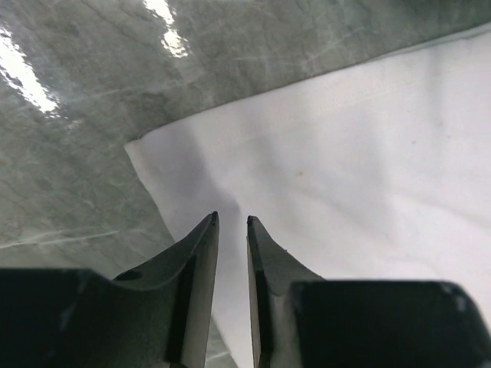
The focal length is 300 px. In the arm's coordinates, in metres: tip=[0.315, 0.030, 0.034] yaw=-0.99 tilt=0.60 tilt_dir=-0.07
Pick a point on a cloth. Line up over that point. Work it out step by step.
Cloth: at (358, 162)
Spot straight below the gripper: (218, 201)
Offset right in the picture: about 0.093 m
Offset up in the picture: about 0.013 m
Picture right, in the arm's axes = (cos(yaw), sin(yaw)) = (cos(-0.99), sin(-0.99)) = (0.549, -0.836)
Picture up, in the arm's axes = (-sin(yaw), cos(yaw)) = (0.836, 0.549)
Move = offset right * picture right + offset up * picture up = 0.093 * (0.549, -0.836) + 0.013 * (0.836, 0.549) = (0.062, -0.071) m
Target = tip + move = (0.315, 0.030) + (0.062, -0.071) = (0.377, -0.041) m
Distance to move = sqrt(0.062^2 + (-0.071)^2) = 0.094 m
Lined up before the move (within 0.02 m)? 0.094 >= 0.02, so no
